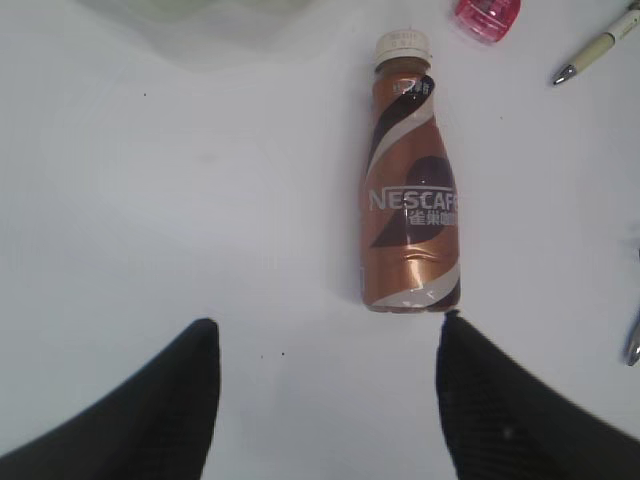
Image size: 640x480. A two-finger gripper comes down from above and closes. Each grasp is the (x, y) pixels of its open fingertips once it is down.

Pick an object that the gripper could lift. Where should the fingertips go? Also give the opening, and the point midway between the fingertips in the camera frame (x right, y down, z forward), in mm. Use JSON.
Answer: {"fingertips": [[343, 170], [456, 173]], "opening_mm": 71, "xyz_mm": [49, -31, 297]}

